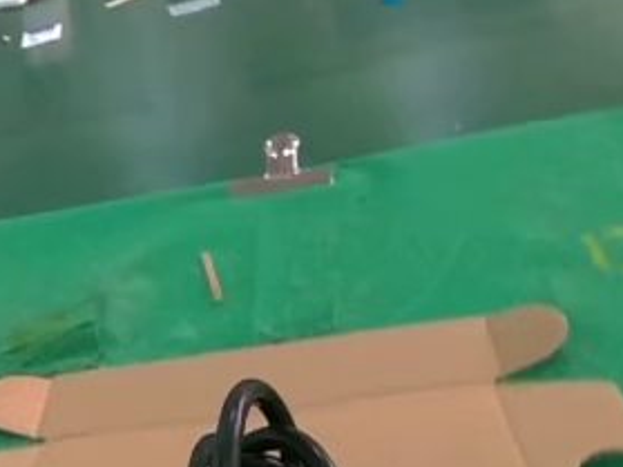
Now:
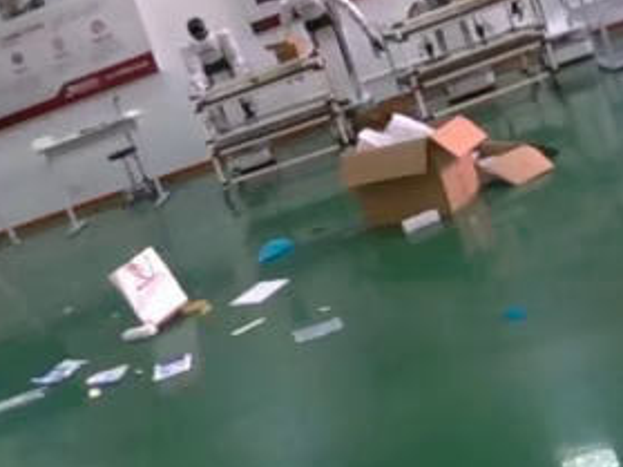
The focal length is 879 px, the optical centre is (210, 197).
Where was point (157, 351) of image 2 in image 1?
[26, 20]
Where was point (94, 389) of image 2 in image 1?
out of view
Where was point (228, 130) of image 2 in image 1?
out of view
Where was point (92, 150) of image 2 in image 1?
out of view
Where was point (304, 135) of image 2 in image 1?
out of view
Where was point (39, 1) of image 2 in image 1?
out of view
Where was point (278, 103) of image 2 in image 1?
out of view
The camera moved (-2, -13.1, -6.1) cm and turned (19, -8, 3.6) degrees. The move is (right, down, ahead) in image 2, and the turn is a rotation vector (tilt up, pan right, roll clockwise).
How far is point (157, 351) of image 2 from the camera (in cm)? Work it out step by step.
Match in image 1: (26, 20)
Lens distortion: small
With the camera's turn undone = (26, 20) rotated by (-19, 8, -3.6) degrees = (152, 323)
Parallax in y = 323 - 351 = -28 px
Pixels from centre = 323 - 197 = 126 px
Depth = (focal length · move down - pixels from centre · move ahead) / parallax = (879 · (-13.1) - 126 · (-6.1)) / (-28) = (-11514.9 - (-768.6)) / (-28) = -10746.3 / (-28) = 383.8 cm
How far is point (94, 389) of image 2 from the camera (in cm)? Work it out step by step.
Match in image 1: out of view, so can't triangulate
Estimated depth ≈ 364.8 cm
